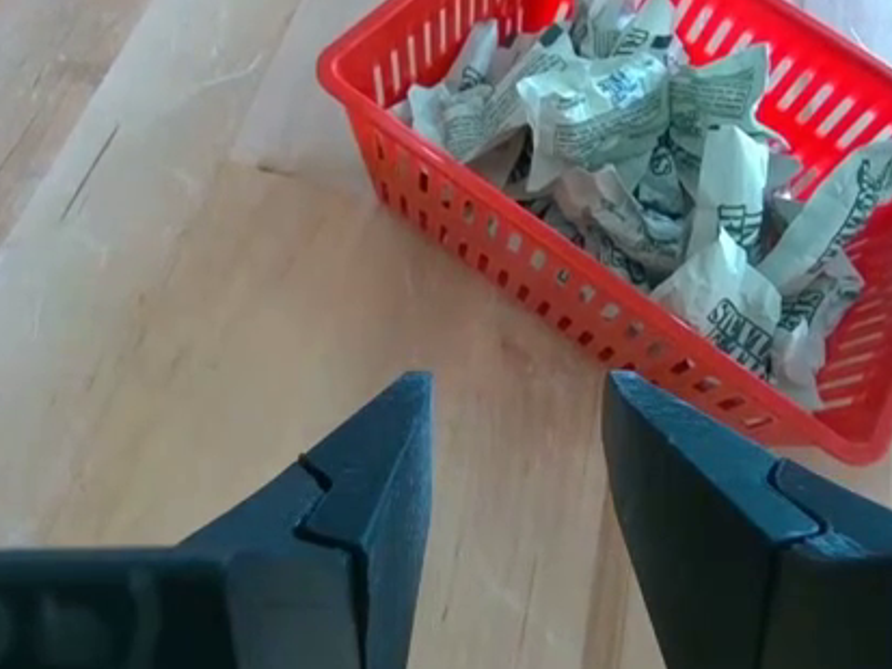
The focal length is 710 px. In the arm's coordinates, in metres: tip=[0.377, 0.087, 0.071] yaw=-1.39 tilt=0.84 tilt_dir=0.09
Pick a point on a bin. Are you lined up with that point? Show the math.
Bin: at (426, 35)
Where the gripper would land if it went straight down: (475, 504)
Gap right in the image ≈ -0.019 m
Gap up in the image ≈ 0.113 m
Image right, in the arm's axes = (cos(yaw), sin(yaw)) = (cos(-1.39), sin(-1.39)) = (0.180, -0.984)
Image up, in the arm's axes = (-sin(yaw), cos(yaw)) = (0.984, 0.180)
Move = gap right * image right + gap up * image up = -0.019 * (0.180, -0.984) + 0.113 * (0.984, 0.180) = (0.108, 0.039) m
Target = tip + move = (0.377, 0.087) + (0.108, 0.039) = (0.485, 0.126) m
Length of the move = sqrt(0.108^2 + 0.039^2) = 0.115 m
Lined up (within 0.02 m)? 0.115 >= 0.02, so no
